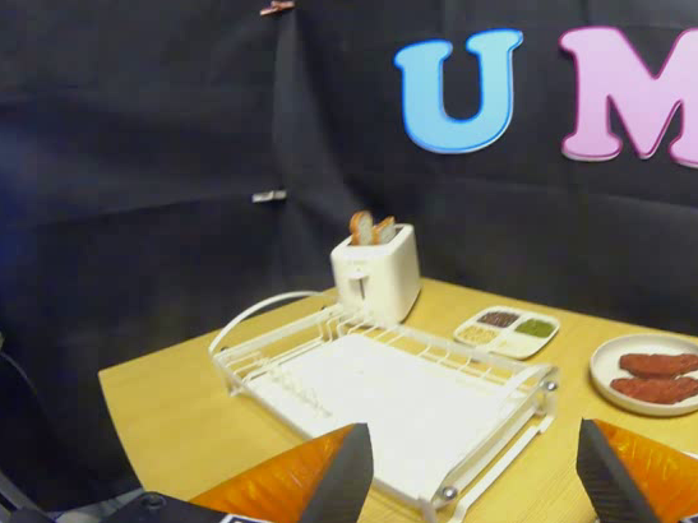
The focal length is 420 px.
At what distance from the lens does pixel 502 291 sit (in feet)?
2.785

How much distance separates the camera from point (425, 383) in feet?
1.798

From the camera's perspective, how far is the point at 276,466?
4.48 inches

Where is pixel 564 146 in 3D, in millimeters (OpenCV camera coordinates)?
(378, -247, 658)

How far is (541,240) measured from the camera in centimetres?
74.8

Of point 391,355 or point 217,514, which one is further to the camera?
point 391,355

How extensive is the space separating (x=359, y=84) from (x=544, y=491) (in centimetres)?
102.1

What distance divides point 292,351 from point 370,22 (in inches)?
34.73

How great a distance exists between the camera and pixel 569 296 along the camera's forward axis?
2.416 ft

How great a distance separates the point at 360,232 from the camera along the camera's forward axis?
785mm

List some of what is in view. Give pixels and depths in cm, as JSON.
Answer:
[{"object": "white dish rack", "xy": [389, 392], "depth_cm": 54.2}, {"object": "white toaster", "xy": [377, 271], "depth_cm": 70.9}]

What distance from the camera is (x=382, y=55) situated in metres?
0.895

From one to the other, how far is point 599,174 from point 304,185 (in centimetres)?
79.6

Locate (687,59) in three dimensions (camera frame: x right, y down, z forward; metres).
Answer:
(0.522, -0.403, 0.443)

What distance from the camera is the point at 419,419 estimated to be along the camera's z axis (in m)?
0.478

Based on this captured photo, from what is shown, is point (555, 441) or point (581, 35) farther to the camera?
point (581, 35)

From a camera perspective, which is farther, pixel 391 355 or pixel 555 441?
pixel 391 355

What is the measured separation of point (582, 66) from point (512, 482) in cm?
75.2
